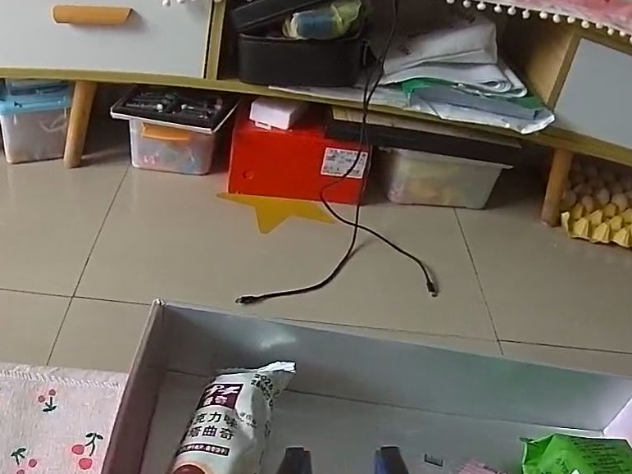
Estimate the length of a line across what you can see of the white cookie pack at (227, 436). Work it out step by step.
Actual span ~ 3.0 cm
Edge pixels: (189, 423), (263, 450)
Span in the image = sqrt((263 - 189)**2 + (450 - 423)**2) = 79 px
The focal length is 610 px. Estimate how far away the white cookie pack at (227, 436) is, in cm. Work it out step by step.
Depth = focal length * actual span / span in the image = 610 * 3.0 / 79 = 23.2 cm
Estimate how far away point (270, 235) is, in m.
0.918
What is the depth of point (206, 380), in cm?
27.8
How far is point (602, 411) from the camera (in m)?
0.304
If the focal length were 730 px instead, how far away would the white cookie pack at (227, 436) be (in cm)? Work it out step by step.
Depth = focal length * actual span / span in the image = 730 * 3.0 / 79 = 27.7 cm
